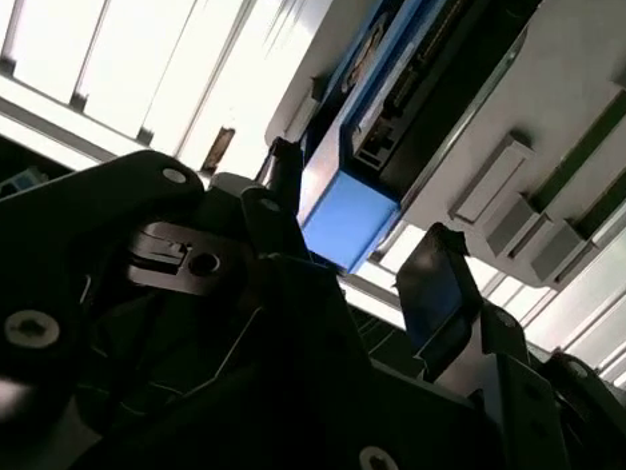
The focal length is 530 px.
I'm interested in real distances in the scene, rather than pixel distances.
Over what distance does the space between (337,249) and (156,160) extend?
0.216 ft

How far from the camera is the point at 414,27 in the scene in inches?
6.02

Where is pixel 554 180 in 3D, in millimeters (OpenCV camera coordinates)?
(140, -31, 302)

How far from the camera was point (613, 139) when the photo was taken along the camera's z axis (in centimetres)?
28.9

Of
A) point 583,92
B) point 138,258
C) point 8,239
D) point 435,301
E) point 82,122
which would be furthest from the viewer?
point 82,122

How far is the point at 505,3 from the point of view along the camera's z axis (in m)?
0.126

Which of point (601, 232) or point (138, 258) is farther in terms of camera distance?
point (601, 232)

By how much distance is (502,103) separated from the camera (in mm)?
283

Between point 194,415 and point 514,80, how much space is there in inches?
10.39

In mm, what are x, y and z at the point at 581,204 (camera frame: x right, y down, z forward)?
(160, -18, 310)

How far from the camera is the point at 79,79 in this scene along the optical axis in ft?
0.959

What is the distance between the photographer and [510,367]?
0.311ft

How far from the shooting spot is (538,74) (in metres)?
0.276

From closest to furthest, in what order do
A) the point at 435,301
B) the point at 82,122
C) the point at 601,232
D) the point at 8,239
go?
the point at 8,239
the point at 435,301
the point at 82,122
the point at 601,232

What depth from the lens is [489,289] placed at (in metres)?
0.353

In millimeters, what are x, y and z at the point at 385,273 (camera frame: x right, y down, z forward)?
(48, 25, 350)

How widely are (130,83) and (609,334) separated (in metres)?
0.357

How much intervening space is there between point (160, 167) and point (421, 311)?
0.072 metres

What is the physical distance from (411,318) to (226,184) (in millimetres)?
58

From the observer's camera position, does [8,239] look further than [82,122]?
No

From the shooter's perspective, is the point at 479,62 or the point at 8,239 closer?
the point at 8,239

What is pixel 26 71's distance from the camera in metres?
0.290

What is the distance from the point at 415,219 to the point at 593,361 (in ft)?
0.618
